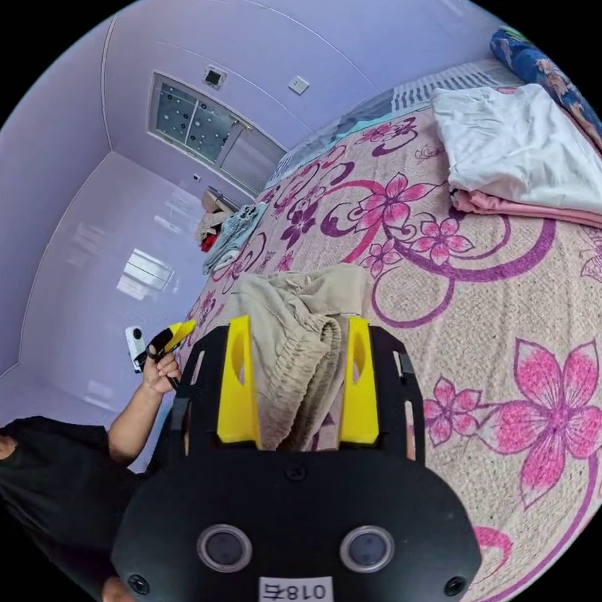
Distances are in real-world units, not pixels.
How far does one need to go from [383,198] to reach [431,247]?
153 mm

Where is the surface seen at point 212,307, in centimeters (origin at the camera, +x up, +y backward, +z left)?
(-2.1, -74.8, 35.2)

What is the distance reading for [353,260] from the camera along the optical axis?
0.297 meters

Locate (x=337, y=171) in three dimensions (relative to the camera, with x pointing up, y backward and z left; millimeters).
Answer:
(357, -483, -99)

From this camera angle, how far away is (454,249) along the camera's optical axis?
178mm

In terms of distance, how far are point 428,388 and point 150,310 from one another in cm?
291.9

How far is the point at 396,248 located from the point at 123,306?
2960 mm

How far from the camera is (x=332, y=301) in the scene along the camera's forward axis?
237 millimetres

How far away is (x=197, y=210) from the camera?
2480mm

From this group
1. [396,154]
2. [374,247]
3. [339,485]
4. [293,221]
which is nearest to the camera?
[339,485]

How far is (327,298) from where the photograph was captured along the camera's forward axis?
0.242m

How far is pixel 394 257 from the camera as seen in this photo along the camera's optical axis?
235 millimetres

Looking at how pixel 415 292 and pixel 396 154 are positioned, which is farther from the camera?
pixel 396 154

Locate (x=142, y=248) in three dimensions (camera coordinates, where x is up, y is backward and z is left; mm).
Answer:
(727, -2091, 2063)

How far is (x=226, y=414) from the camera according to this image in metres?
0.062

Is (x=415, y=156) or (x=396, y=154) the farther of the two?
(x=396, y=154)

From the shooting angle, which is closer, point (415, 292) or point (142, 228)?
point (415, 292)

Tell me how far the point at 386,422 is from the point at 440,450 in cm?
11.7

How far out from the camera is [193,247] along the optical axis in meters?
2.494

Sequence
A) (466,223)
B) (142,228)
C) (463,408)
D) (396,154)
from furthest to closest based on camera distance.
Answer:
(142,228) → (396,154) → (466,223) → (463,408)

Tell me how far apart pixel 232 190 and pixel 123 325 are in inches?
85.09

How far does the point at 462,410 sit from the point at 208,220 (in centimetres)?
276.4

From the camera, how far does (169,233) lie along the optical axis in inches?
90.37
